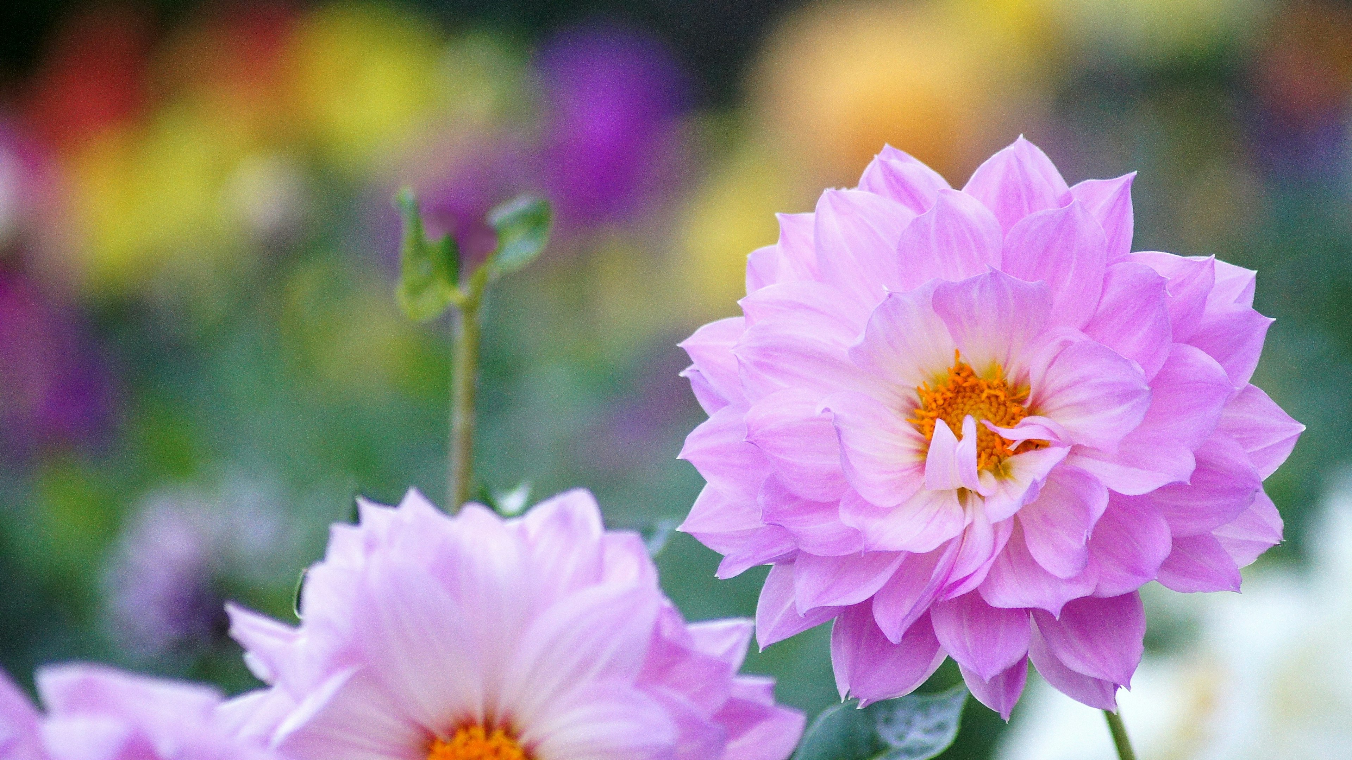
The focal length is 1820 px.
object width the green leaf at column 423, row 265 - 1.1 centimeters
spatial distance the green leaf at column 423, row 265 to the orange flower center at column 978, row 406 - 10.1 centimeters
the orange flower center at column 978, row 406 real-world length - 2.4 centimeters
